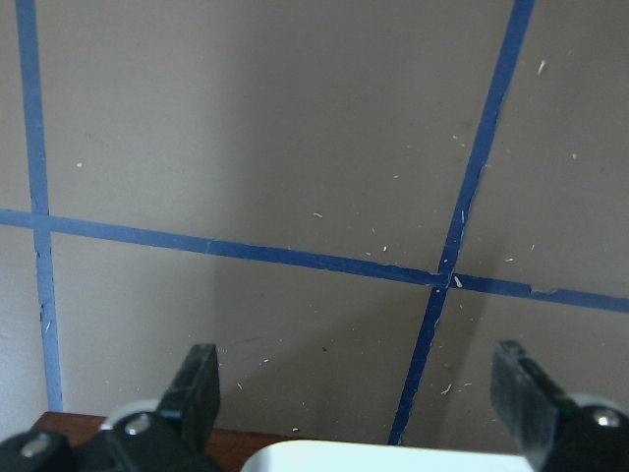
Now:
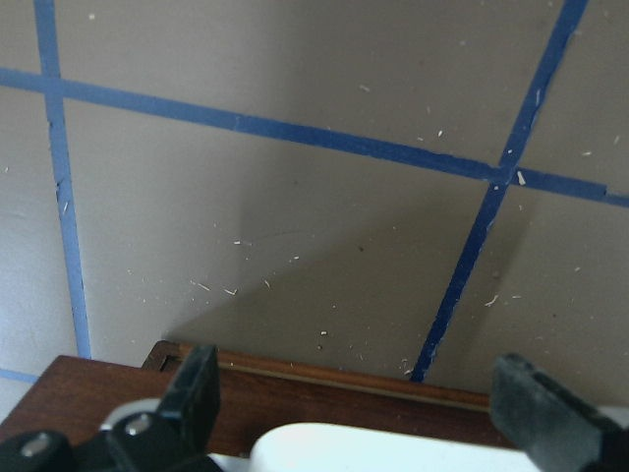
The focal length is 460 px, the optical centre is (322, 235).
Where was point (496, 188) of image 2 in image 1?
[438, 291]
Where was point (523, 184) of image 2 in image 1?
[460, 287]
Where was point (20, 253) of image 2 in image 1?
[1, 370]
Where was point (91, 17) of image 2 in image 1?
[79, 165]
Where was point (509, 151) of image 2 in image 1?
[445, 261]
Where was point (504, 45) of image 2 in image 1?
[430, 178]
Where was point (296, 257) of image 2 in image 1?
[265, 360]
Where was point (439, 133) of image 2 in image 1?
[384, 248]
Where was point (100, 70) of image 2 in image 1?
[86, 208]
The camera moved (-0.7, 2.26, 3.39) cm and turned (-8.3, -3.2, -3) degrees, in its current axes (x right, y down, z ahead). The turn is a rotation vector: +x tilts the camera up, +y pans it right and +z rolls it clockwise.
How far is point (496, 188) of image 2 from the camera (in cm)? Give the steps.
Same point in image 1: (438, 291)
Lens distortion: small
Without the rotation = (438, 291) rotated by (8.3, 3.2, 3) degrees = (463, 231)
Shift in y = 231 - 188 = 43 px
Pixels from centre = 231 - 235 = -4 px
Depth = (focal length * move down - pixels from centre * move ahead) / shift = (460 * 2.26 - (-4) * 3.39) / 43 = (1039.6 - (-13.56)) / 43 = 1053.16 / 43 = 24.5 cm
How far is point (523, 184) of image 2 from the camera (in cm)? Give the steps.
Same point in image 1: (460, 287)
Lens distortion: small
Without the rotation = (460, 287) rotated by (8.3, 3.2, 3) degrees = (486, 228)
Shift in y = 228 - 184 = 44 px
Pixels from centre = 228 - 235 = -7 px
Depth = (focal length * move down - pixels from centre * move ahead) / shift = (460 * 2.26 - (-7) * 3.39) / 44 = (1039.6 - (-23.73)) / 44 = 1063.33 / 44 = 24.2 cm
